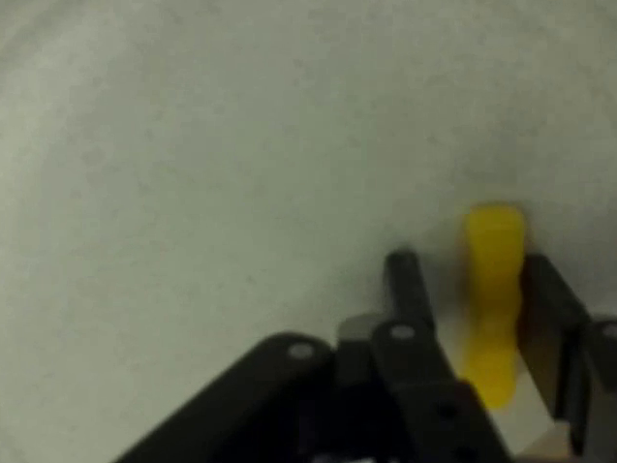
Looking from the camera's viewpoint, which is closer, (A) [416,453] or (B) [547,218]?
(A) [416,453]

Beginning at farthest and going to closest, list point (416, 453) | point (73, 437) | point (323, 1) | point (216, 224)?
1. point (73, 437)
2. point (216, 224)
3. point (323, 1)
4. point (416, 453)

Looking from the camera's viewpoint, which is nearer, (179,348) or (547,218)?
(547,218)

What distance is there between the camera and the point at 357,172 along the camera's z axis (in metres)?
0.162

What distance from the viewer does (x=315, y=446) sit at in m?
0.121

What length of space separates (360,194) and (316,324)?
1.47 inches

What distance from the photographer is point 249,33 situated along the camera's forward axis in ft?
0.490

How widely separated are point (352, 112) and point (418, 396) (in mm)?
75

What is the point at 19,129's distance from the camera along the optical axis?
0.530 ft

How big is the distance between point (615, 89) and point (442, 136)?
0.038 m

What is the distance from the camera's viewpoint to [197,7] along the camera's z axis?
14.8cm

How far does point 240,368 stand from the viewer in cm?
11.6

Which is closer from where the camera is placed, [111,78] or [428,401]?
[428,401]

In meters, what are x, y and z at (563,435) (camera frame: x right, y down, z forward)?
(0.068, 0.054, 0.190)

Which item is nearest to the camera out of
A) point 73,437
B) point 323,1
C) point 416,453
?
point 416,453

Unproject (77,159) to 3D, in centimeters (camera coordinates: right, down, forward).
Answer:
(-5.3, -1.7, 16.4)

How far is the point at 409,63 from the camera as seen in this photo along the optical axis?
151 millimetres

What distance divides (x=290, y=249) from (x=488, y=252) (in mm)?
47

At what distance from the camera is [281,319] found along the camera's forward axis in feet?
0.591

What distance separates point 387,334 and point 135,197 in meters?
0.073

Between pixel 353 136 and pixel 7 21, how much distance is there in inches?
3.01

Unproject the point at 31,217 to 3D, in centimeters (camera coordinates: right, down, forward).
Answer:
(-6.5, -0.3, 17.1)

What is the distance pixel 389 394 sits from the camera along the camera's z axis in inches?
4.25
